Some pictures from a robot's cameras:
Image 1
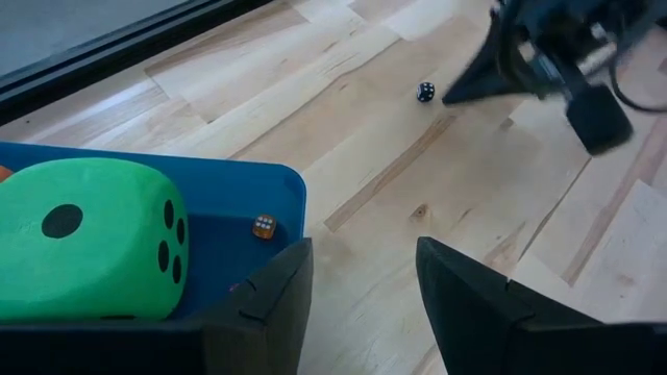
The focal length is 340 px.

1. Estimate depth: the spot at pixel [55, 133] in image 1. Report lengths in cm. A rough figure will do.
27
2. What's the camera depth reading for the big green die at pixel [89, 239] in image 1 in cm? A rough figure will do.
16
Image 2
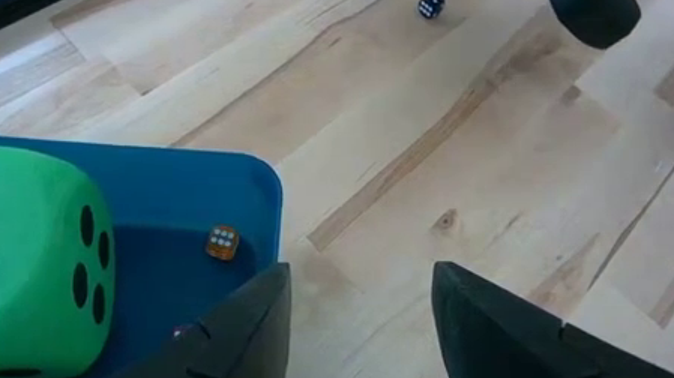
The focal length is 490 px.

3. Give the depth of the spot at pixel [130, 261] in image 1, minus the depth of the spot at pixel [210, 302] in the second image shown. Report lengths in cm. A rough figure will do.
-8
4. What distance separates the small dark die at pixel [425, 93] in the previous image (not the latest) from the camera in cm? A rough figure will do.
33
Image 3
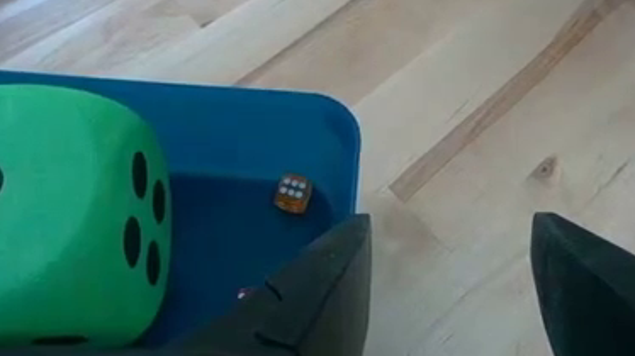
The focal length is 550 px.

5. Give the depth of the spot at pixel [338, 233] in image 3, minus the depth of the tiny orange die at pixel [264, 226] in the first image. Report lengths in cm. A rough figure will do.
-15
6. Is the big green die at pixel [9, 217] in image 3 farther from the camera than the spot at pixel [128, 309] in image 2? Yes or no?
no
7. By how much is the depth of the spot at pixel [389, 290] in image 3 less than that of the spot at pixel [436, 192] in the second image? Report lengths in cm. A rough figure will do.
4
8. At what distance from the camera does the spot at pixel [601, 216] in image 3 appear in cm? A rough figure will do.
26
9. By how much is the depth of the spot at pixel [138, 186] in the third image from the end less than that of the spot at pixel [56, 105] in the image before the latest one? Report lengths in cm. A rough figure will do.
10
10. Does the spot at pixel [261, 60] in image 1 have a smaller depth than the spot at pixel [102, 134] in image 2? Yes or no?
no
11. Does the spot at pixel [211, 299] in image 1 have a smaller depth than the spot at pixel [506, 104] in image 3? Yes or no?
yes
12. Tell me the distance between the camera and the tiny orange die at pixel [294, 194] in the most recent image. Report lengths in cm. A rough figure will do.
25
